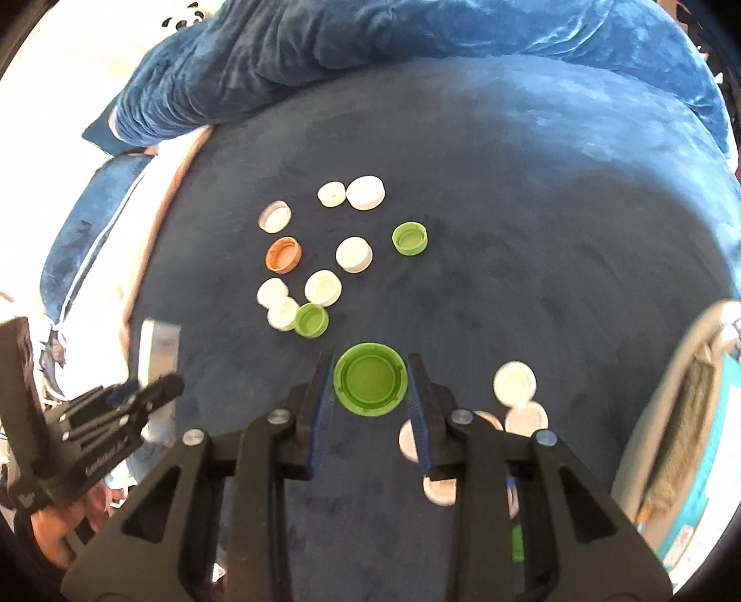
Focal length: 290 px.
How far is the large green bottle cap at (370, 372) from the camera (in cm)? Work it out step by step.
Real size ≈ 3.2 cm
Opposite edges: (370, 342), (370, 417)
Size in the image = 417 - 342 = 75 px
Depth = focal length * real size / size in the image = 290 * 3.2 / 75 = 12.4 cm
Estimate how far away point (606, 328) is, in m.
0.162
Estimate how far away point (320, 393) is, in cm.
9.1
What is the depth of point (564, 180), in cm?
21.8
